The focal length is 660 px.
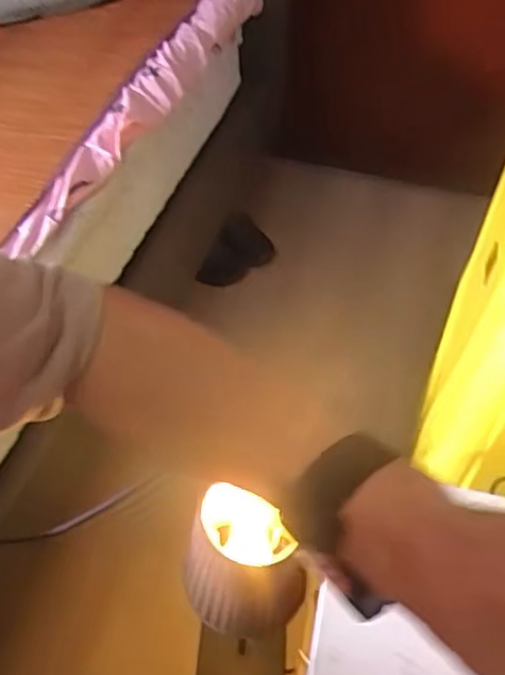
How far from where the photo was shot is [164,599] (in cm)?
103.5

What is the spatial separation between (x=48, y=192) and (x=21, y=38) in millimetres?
412

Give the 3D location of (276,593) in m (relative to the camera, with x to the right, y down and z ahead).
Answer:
(0.028, 0.296, 0.767)

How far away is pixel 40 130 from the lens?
0.967 metres

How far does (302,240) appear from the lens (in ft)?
5.776

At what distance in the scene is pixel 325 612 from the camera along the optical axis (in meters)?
0.608

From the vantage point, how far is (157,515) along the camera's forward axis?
103.5 centimetres

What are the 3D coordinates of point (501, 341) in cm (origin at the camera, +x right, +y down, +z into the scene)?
(24.3, 0.4, 66.2)

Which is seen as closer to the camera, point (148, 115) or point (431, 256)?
point (148, 115)

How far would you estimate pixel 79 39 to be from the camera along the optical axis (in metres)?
1.106

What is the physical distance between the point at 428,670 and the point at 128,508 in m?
0.562

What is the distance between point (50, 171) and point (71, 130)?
0.289ft

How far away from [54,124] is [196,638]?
2.702 feet

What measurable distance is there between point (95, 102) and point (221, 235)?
0.533 m

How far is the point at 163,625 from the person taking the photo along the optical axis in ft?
3.381

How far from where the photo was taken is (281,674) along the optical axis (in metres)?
0.982

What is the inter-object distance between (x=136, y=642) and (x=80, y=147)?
75.4 cm

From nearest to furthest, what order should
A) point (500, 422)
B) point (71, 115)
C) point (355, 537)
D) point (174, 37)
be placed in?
point (355, 537)
point (500, 422)
point (71, 115)
point (174, 37)

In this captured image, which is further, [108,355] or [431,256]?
[431,256]

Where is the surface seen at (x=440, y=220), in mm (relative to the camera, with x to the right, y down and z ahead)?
(446, -277, 1601)

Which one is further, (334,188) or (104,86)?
(334,188)

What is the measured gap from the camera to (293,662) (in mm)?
991

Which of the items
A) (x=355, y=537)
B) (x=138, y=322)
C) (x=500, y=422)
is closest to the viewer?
(x=355, y=537)
